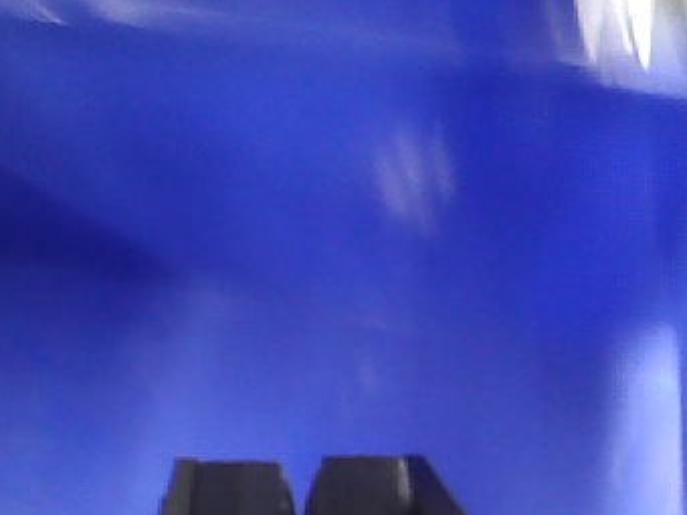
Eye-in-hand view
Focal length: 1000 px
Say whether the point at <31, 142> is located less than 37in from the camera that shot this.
yes
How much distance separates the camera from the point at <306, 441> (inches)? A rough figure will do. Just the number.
18
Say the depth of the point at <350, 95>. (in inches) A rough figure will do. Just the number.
15
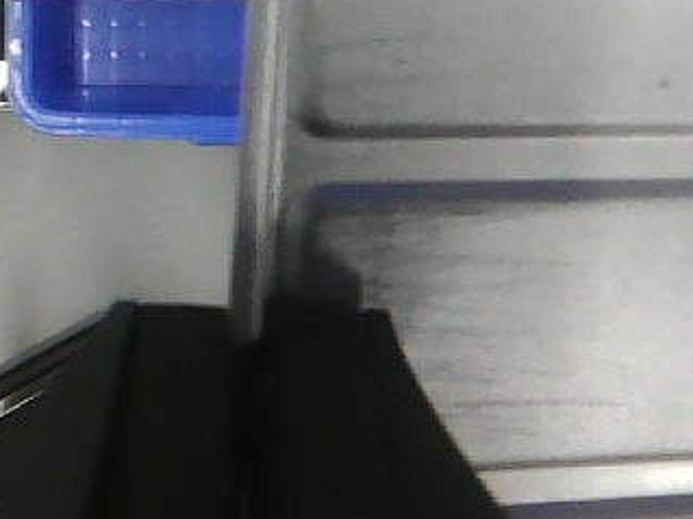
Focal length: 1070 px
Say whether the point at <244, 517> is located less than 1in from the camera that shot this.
no
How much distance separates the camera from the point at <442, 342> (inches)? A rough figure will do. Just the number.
6
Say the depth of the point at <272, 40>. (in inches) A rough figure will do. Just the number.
5
